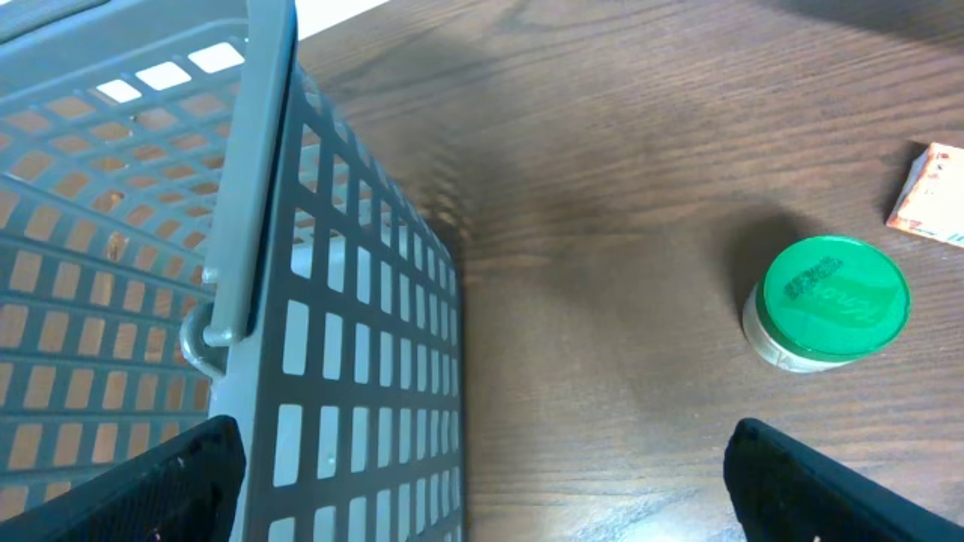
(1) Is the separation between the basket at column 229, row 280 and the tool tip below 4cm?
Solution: No
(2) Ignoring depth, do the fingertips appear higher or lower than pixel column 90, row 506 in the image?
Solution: Higher
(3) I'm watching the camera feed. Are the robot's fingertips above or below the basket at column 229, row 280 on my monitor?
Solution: Below
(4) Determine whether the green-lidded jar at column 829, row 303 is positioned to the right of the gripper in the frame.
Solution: Yes
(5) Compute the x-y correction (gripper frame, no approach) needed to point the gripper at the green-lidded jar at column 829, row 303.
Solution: Right 17.7cm and down 5.2cm
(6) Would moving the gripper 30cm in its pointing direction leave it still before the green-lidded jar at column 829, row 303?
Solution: No
